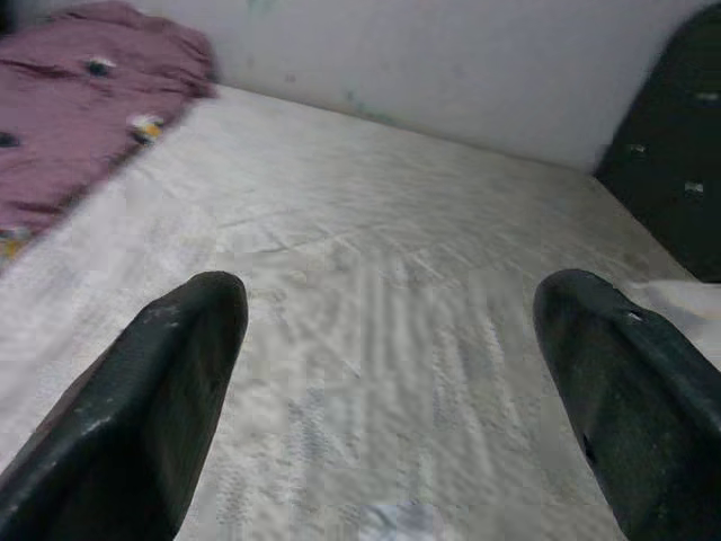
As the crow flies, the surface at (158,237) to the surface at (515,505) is 617 mm.
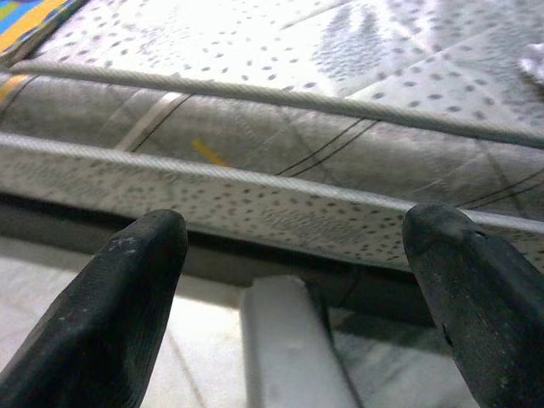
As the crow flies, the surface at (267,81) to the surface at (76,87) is 159 mm.
